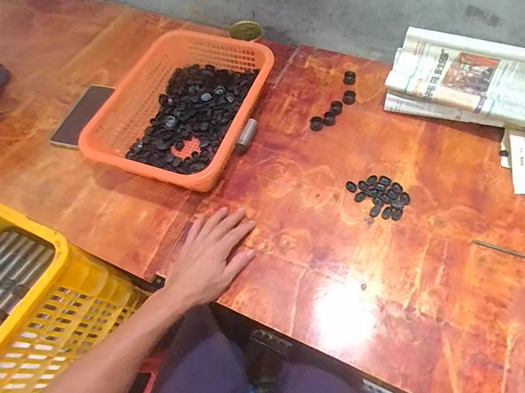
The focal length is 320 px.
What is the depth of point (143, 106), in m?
0.567
